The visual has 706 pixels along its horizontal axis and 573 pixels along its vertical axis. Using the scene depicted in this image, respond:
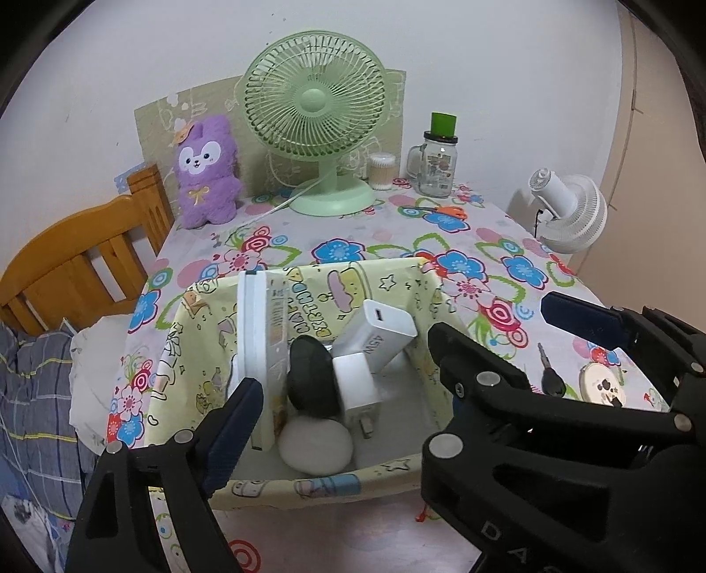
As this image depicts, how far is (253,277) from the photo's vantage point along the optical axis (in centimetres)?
15.3

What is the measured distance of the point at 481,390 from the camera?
68 millimetres

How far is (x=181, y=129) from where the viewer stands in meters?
0.378

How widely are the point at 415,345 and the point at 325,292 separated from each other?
3.47 inches

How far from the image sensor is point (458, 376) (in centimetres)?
8.1

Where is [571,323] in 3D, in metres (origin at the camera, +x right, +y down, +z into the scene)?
(0.115, 0.008, 0.111)

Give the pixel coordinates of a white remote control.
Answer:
(258, 352)

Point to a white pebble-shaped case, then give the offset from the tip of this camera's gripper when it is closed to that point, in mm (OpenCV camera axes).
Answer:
(315, 445), offset (-28, 62, 42)

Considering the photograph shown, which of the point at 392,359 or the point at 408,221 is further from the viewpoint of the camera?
the point at 408,221

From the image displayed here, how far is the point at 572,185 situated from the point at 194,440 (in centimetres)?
101.3

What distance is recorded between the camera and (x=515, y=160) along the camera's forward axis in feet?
2.167

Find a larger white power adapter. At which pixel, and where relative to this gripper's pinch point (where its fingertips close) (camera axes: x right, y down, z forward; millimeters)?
(379, 335), offset (18, -15, 68)

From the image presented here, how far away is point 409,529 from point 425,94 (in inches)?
29.83

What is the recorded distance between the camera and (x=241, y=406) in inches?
3.59

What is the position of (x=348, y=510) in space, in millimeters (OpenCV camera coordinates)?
(-5, 151, 162)

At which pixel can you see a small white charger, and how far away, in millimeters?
(358, 387), 187 millimeters

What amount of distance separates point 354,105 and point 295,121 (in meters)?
0.086

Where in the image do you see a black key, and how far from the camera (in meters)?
(552, 383), 0.226 meters

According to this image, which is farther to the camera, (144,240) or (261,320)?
(144,240)

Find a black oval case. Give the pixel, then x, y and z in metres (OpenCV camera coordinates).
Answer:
[311, 379], at (-0.033, 0.053, 0.196)

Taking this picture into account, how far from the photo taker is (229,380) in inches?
8.68

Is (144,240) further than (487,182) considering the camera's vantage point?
No

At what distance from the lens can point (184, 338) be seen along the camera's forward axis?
163mm
